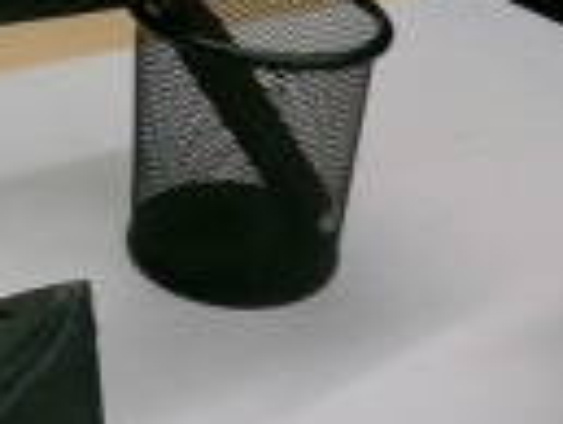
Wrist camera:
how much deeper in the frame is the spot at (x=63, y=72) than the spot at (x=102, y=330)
Roughly 6.8 inches farther from the camera.
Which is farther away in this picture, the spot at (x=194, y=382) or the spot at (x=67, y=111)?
Farther: the spot at (x=67, y=111)
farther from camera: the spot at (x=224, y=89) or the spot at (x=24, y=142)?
The spot at (x=24, y=142) is more distant.
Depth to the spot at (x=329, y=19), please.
It's roughly 14.4 inches from the lens.
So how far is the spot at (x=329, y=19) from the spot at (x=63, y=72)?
About 7.4 inches, straight-line.
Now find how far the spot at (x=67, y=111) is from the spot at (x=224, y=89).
Around 7.1 inches, point to point.
